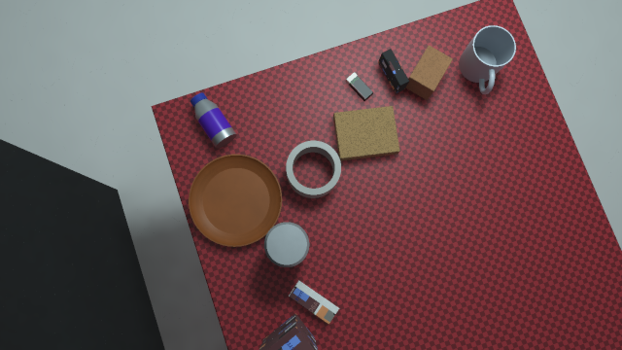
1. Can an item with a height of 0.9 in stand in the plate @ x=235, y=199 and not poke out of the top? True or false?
False
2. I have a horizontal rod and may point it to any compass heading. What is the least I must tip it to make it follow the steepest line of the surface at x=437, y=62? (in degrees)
0°
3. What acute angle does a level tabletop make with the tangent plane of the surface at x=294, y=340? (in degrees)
0°
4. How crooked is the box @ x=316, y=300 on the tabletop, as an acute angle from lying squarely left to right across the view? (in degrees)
34°
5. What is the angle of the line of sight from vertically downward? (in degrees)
10°
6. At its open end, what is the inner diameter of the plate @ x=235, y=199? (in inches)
6.5 in
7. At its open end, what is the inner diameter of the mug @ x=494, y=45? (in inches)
2.9 in
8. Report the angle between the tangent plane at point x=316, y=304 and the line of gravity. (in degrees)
90°
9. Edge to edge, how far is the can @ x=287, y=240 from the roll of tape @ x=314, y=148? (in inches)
2.4 in
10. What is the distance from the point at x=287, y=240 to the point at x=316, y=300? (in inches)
5.8 in
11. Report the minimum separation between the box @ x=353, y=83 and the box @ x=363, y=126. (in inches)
0.8 in
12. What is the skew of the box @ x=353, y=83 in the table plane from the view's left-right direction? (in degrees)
48°
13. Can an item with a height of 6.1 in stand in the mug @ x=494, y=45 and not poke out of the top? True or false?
False
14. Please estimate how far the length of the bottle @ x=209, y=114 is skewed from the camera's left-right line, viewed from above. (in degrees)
56°
